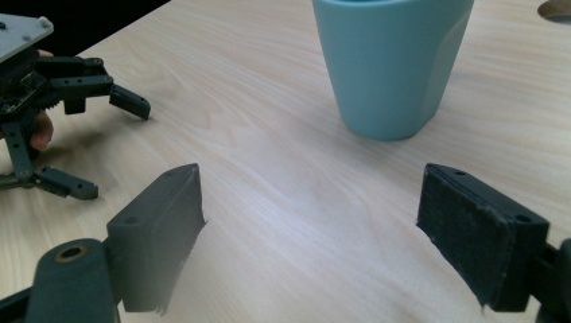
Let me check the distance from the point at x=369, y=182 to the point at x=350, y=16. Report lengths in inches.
4 in
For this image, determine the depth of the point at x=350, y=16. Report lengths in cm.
14 cm
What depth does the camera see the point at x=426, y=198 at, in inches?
4 in
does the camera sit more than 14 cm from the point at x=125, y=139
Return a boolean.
true
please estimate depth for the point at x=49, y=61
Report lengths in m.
0.25 m
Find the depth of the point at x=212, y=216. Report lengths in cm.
20 cm
